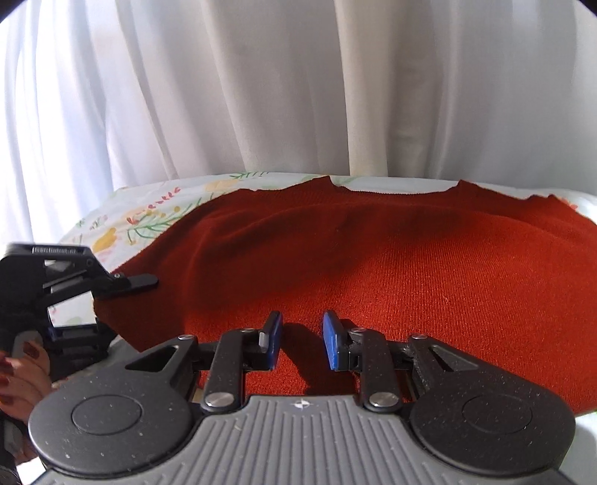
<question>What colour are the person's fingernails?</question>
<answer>dark red</answer>
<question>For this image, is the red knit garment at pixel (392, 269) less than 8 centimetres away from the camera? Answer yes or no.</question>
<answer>no</answer>
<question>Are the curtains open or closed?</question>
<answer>closed</answer>
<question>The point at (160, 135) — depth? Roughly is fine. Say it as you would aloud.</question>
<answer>forty-seven centimetres</answer>
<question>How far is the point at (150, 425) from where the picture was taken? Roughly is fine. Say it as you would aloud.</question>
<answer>four centimetres</answer>
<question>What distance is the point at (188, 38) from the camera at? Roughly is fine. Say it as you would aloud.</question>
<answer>thirty-four centimetres</answer>
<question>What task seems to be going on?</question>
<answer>handling or folding a garment</answer>
